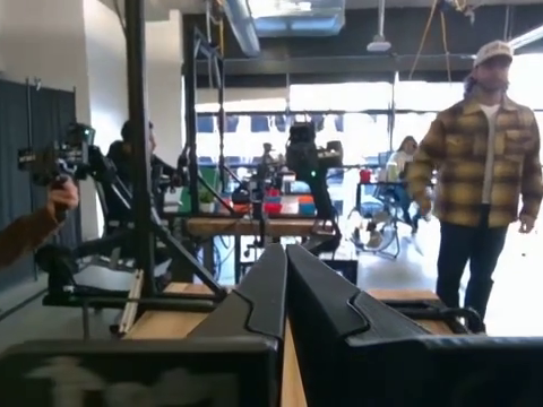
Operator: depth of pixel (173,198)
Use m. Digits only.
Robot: 2.19
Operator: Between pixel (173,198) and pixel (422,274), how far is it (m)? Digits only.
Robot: 2.58
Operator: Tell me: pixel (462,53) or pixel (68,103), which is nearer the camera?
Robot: pixel (68,103)
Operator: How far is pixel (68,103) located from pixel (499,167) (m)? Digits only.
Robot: 3.64
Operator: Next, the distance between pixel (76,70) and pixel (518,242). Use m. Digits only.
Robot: 4.98
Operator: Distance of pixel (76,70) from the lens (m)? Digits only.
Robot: 3.40
